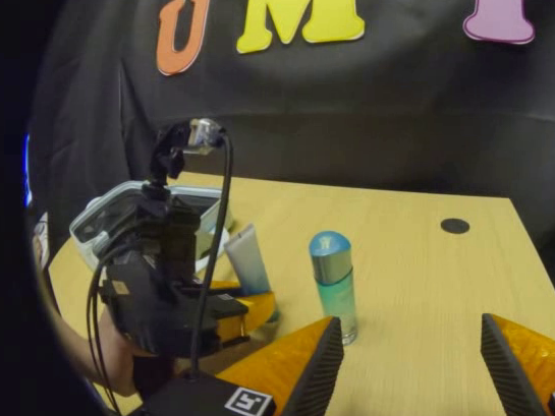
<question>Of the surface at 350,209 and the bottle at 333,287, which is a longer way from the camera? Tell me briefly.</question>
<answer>The farther one is the surface at 350,209.</answer>
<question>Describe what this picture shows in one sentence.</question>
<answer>A black gripper device with orange fingers is over a light wooden table holding a teal bottle with a blue cap, a pale tube-like container and a clear bin, with colourful letters on a black backdrop behind.</answer>
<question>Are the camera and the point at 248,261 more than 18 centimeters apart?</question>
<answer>Yep.</answer>
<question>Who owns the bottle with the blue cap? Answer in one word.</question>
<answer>Unknown</answer>
